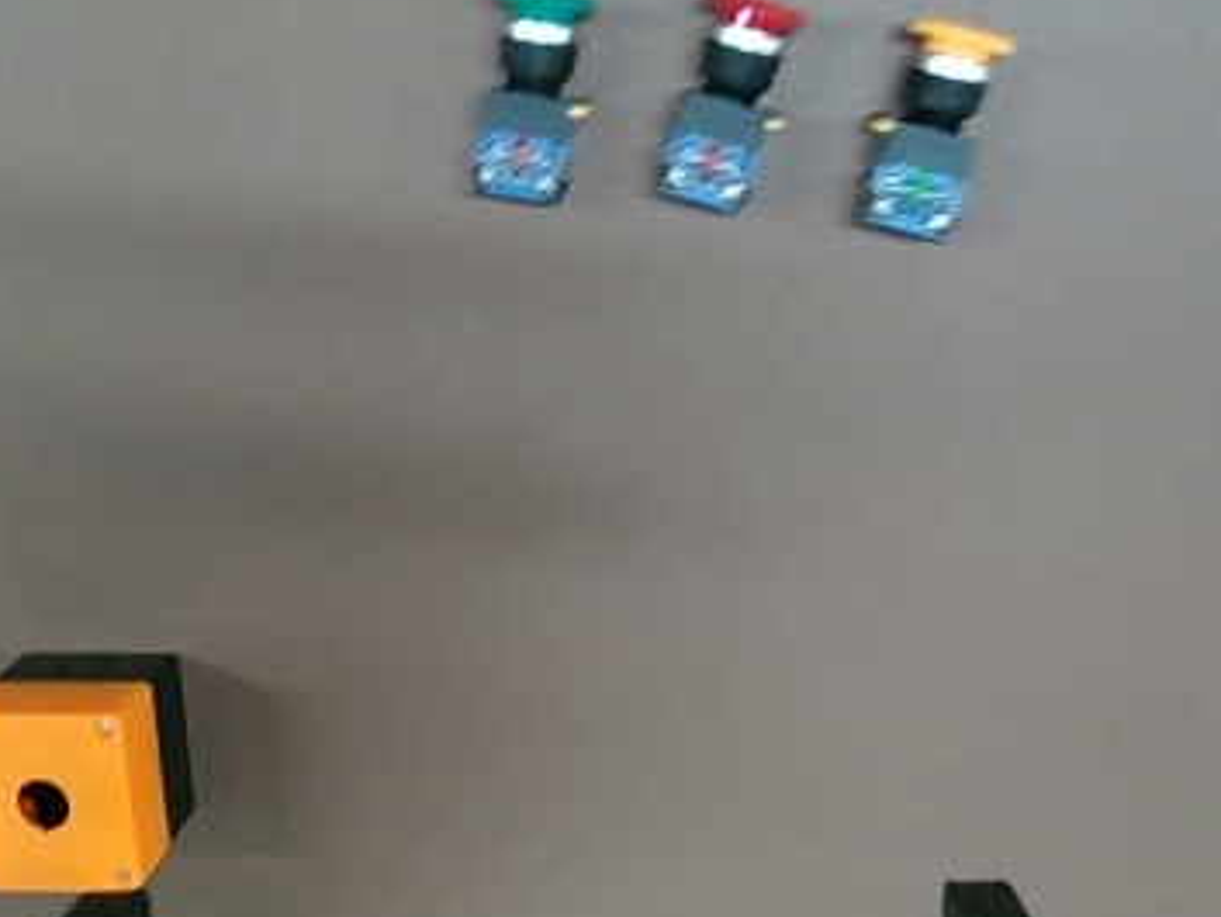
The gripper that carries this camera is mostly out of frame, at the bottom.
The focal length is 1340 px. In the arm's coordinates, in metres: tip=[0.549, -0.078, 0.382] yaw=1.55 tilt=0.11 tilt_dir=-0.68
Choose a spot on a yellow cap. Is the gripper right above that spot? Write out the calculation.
Yellow cap: at (949, 36)
Going straight down, the gripper lands at: (668, 371)
Offset right in the image ≈ 0.103 m
Offset up in the image ≈ 0.128 m
Image right, in the arm's axes = (cos(yaw), sin(yaw)) = (cos(1.55), sin(1.55)) = (0.021, 1.000)
Image up, in the arm's axes = (-sin(yaw), cos(yaw)) = (-1.000, 0.021)
Move = offset right × image right + offset up × image up = 0.103 × (0.021, 1.000) + 0.128 × (-1.000, 0.021) = (-0.126, 0.106) m
Goal = tip + move = (0.549, -0.078) + (-0.126, 0.106) = (0.423, 0.028) m
Length of the move = √((-0.126)² + 0.106²) = 0.165 m
Lined up (within 0.02 m)? 0.165 ≥ 0.02, so no
